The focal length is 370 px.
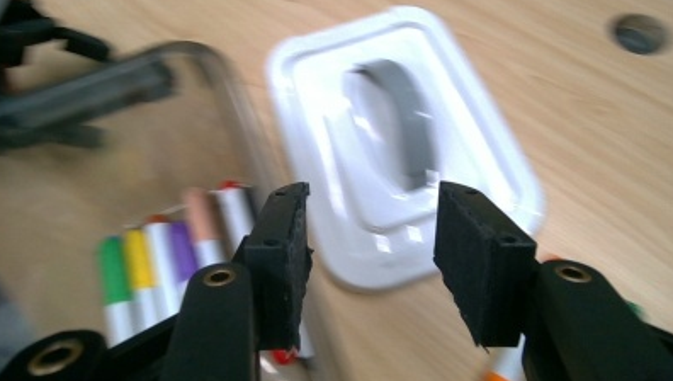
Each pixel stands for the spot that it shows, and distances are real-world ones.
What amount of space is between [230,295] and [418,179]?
223 millimetres

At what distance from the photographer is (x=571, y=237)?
0.859 ft

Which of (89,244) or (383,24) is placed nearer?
(89,244)

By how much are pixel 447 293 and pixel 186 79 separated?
0.700 feet

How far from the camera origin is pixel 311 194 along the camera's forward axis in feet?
0.92

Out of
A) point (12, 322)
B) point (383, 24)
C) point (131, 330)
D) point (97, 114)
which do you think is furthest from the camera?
point (383, 24)

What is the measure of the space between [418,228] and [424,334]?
71 mm

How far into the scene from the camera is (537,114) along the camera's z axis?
30.2cm

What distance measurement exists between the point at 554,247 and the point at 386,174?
0.13 metres

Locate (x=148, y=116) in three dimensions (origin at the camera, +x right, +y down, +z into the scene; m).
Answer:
(-0.112, -0.044, 0.220)

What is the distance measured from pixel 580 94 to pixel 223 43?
1.077 feet

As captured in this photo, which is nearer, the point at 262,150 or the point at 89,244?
the point at 262,150

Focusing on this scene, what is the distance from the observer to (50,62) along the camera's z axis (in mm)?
367

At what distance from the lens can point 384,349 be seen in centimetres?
24.4

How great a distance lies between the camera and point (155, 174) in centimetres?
31.1

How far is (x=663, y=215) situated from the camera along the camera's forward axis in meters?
0.26

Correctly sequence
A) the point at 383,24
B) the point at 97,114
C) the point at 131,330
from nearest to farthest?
the point at 97,114 < the point at 131,330 < the point at 383,24

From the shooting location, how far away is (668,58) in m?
0.31

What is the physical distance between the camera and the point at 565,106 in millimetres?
303

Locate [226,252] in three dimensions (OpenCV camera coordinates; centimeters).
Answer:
(-7.9, 4.5, 26.8)

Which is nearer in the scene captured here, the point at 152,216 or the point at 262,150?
the point at 262,150

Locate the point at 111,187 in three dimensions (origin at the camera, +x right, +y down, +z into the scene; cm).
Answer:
(-18.8, -0.2, 30.9)

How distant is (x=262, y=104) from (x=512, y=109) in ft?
0.70
